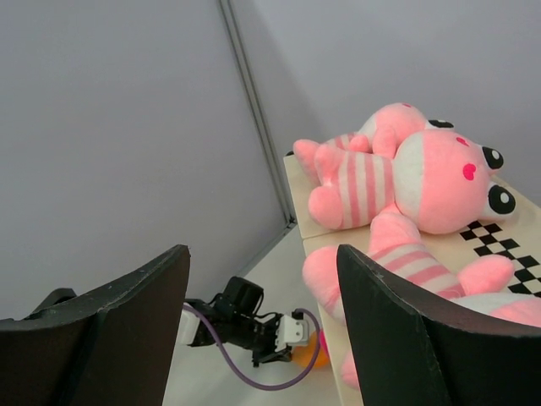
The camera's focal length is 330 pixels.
1. In the actual world, the spot at column 71, row 90 is how far from the spot at column 263, row 31?
46.7 cm
2. From where this photo was taken, how far away is the spot at column 263, row 31?
82.9 cm
3. Figure out the depth difference between the spot at column 220, row 71 and the closer spot at column 71, row 90
23.7 cm
4. camera to the spot at column 46, row 77 distance pls
60.9 cm
